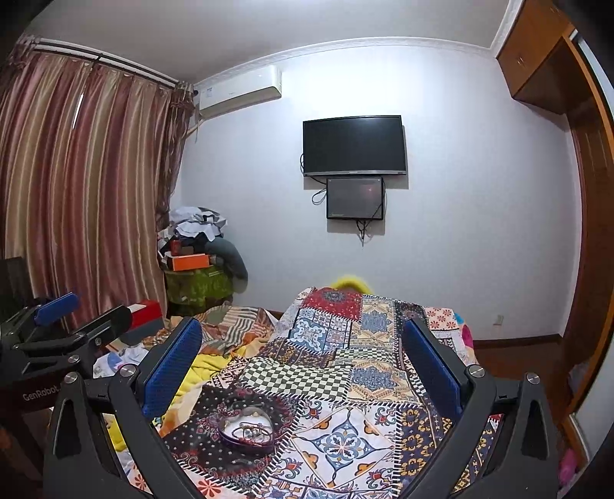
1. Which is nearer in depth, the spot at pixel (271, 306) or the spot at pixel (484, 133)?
the spot at pixel (484, 133)
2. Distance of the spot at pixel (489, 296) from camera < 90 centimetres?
no
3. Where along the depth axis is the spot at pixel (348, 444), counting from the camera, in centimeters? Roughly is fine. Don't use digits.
thirty-two centimetres
